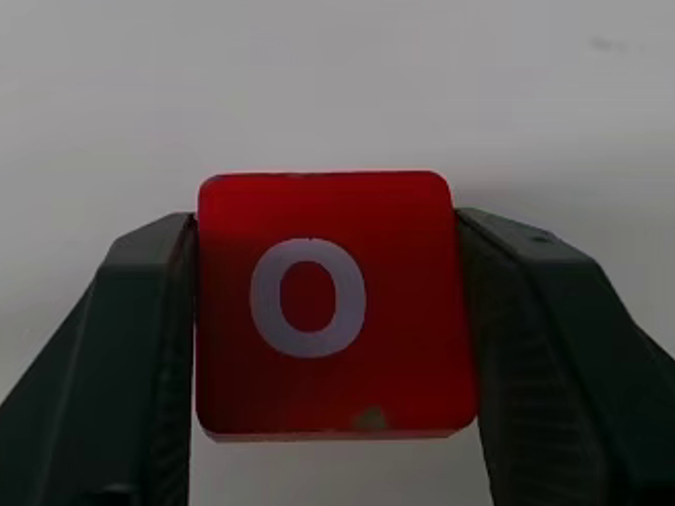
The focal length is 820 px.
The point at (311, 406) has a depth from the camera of 9.3cm.
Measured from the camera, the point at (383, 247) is 9.7cm away.
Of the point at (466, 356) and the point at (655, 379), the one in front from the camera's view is the point at (655, 379).
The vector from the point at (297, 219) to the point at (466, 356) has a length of 2.5cm.
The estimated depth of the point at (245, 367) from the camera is 9.2cm.
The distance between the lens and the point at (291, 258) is 9.5cm.
